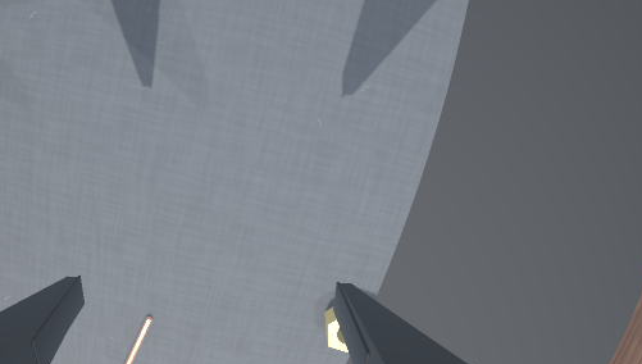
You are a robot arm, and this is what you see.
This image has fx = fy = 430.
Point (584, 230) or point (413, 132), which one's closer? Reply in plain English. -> Comparing point (413, 132) and point (584, 230), the smaller distance from the camera belongs to point (413, 132).
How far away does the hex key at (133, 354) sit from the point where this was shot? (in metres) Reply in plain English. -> The z-distance from the camera to the hex key at (133, 354) is 0.223m.
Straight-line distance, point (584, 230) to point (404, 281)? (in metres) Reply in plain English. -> A straight line from point (584, 230) to point (404, 281) would be 0.132m long.
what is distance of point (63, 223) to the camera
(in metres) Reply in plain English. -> The camera sees point (63, 223) at a depth of 0.200m.
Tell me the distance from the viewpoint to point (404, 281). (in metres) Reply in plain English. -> In camera coordinates, point (404, 281) has a depth of 0.236m.
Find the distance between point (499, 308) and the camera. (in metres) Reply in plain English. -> The depth of point (499, 308) is 0.253m.
